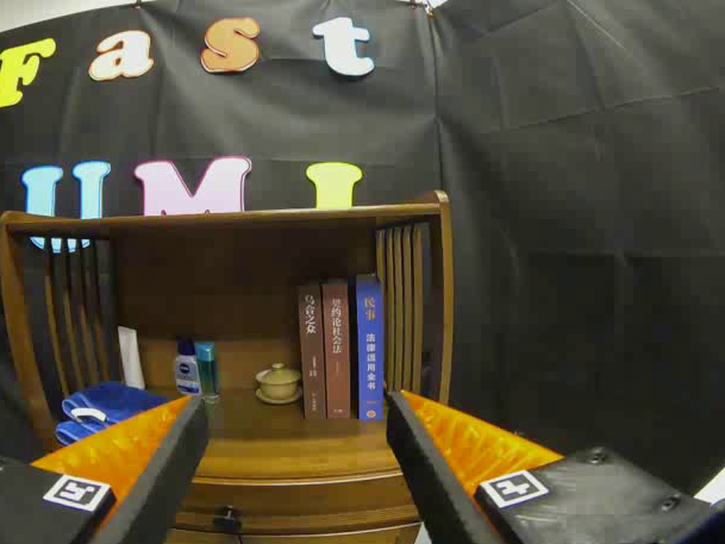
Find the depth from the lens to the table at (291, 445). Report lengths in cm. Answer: approx. 52.2 cm
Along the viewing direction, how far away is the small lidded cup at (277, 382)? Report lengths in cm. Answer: approx. 65.8 cm
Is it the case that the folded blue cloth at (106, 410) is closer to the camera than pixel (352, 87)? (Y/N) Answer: Y
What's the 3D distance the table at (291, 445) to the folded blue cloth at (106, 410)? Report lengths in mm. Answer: approx. 279 mm
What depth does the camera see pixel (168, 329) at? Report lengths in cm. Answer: approx. 70.3 cm
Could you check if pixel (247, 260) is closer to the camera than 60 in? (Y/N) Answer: Y
